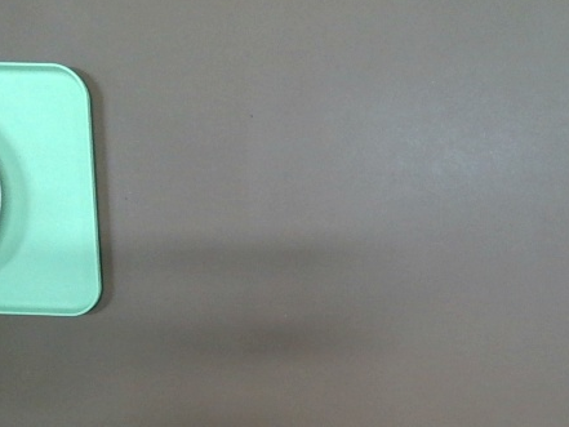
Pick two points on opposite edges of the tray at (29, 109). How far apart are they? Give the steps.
Actual size: about 26.7 cm
Edge pixels: (17, 63), (17, 312)
Size in pixels = 312 - 63 = 249 px
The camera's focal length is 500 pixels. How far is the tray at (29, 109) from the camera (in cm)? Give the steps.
Distance from the camera = focal length * actual size / size in pixels = 500 * 26.7 / 249 = 53.6 cm
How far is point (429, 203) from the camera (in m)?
0.528
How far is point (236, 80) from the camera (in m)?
0.512
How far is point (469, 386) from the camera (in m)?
0.562
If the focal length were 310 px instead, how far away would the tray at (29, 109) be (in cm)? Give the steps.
Distance from the camera = focal length * actual size / size in pixels = 310 * 26.7 / 249 = 33.2 cm
